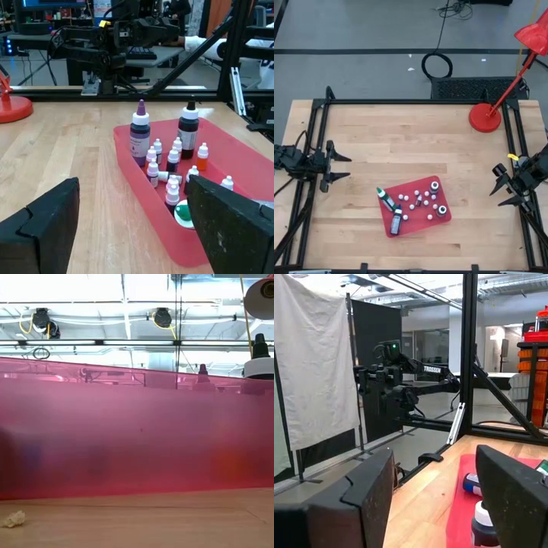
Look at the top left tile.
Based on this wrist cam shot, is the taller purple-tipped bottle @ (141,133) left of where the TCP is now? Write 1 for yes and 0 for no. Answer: 0
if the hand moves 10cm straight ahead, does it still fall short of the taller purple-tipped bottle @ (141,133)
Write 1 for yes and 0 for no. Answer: 1
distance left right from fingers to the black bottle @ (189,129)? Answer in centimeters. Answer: Right by 13.4cm.
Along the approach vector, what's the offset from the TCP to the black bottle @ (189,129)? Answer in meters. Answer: 0.329m.
